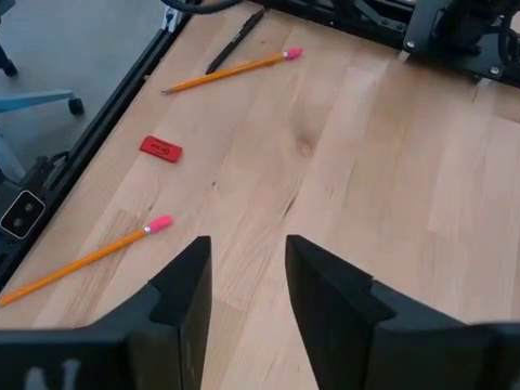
Query: How far should I advance the hand so its fingertips are level with the small red eraser @ (156, 146) in centimetres? Reply in plain English.
Result: It's 31.6cm.
Query: Side offset from my fingertips to the small red eraser @ (156, 146) in centimetres? Reply in plain English.
Result: That's 8.6cm left.
